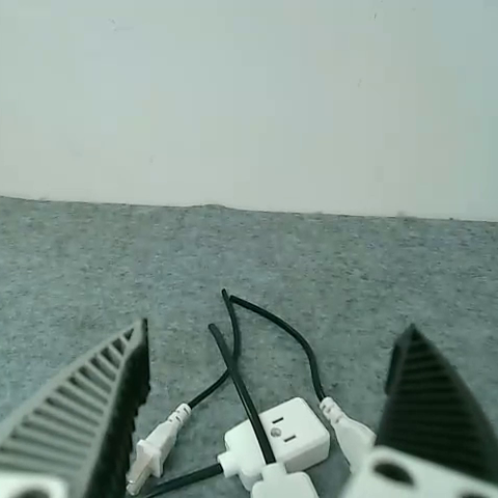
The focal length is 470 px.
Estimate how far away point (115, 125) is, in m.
0.464
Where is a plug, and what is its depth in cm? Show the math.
Position in the image: (153, 450)
Edges: (140, 441), (169, 454)
Size in the image = √((169 - 140)² + (454 - 441)²) = 32 px
True size ≈ 1.7 cm
Distance = focal length · true size / size in the image = 470 · 1.7 / 32 = 25.0 cm
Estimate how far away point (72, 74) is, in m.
0.443
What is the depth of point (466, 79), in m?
0.384
